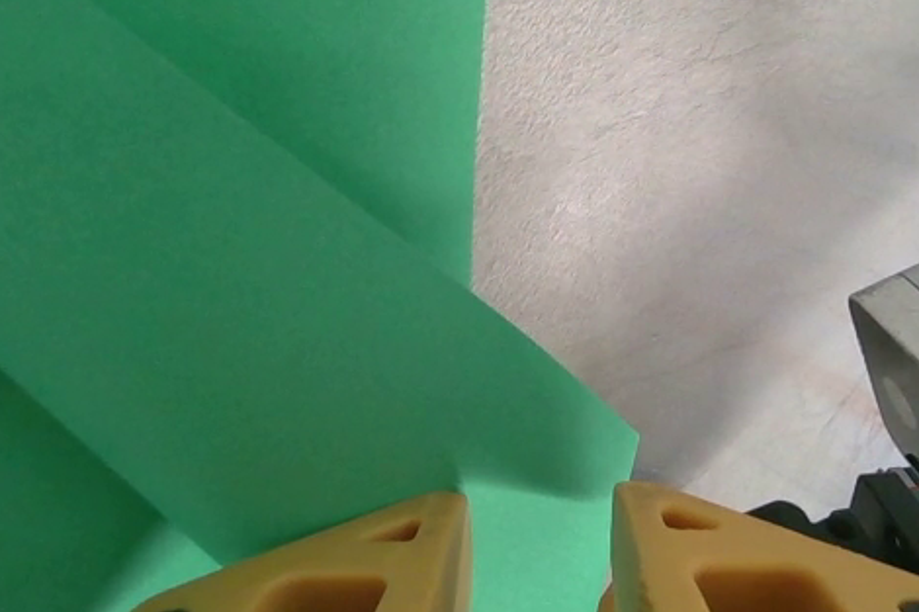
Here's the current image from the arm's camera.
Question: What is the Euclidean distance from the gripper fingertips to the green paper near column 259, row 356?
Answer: The gap is 39 millimeters.

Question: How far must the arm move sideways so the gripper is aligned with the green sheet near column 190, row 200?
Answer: Estimate: 34 millimeters to the left.

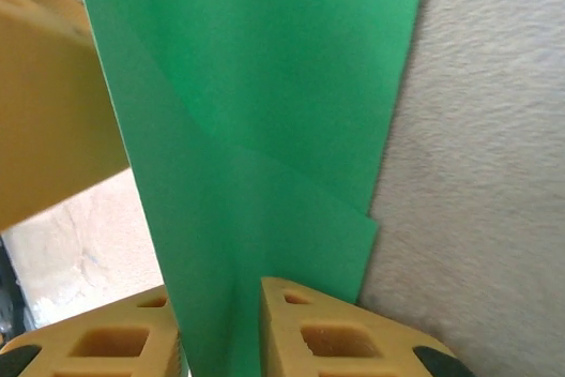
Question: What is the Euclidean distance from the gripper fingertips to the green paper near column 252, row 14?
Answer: The gap is 61 millimeters.

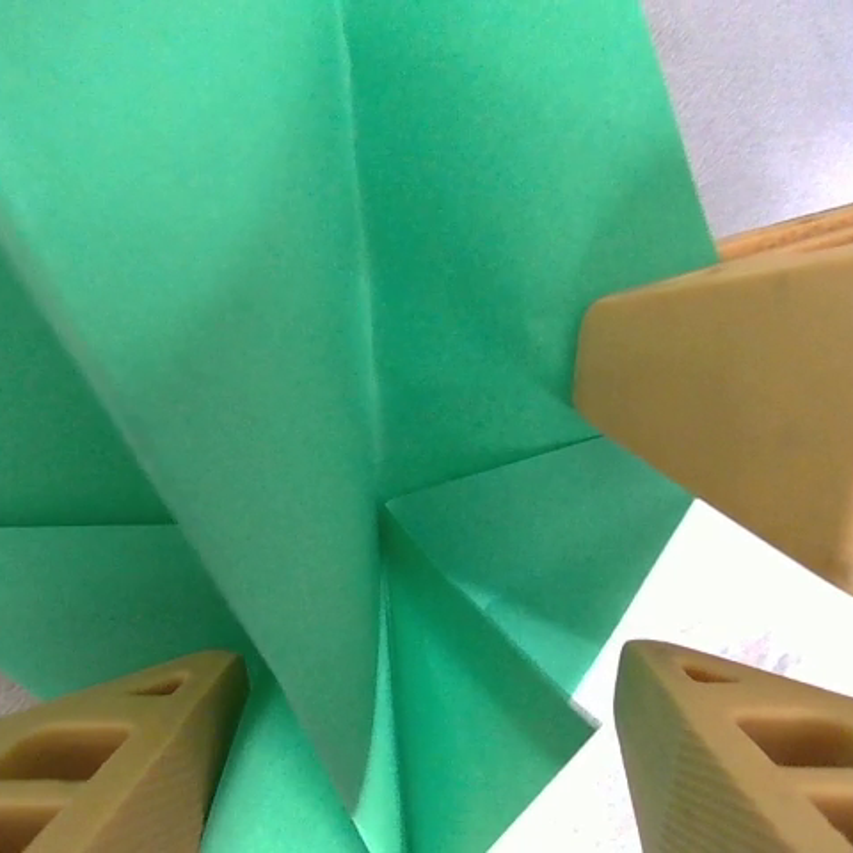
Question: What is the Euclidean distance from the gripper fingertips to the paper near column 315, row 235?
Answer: The gap is 59 millimeters.

